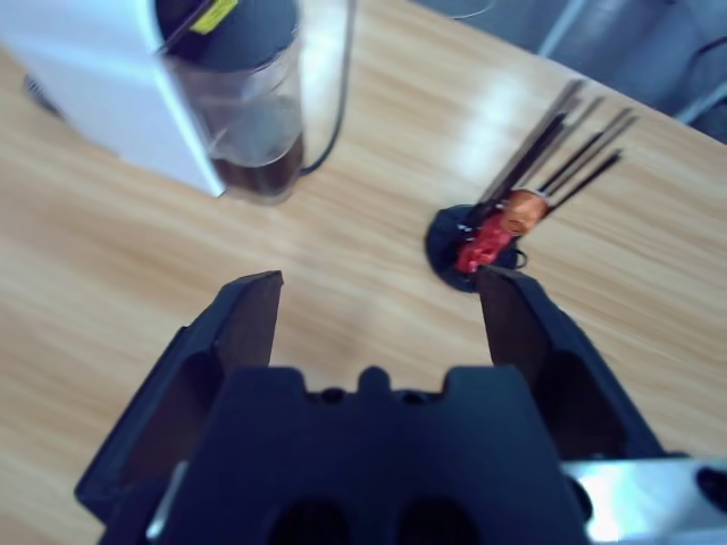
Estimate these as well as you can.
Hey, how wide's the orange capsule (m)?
approximately 0.027 m
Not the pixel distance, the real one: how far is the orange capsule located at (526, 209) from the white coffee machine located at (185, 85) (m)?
approximately 0.265 m
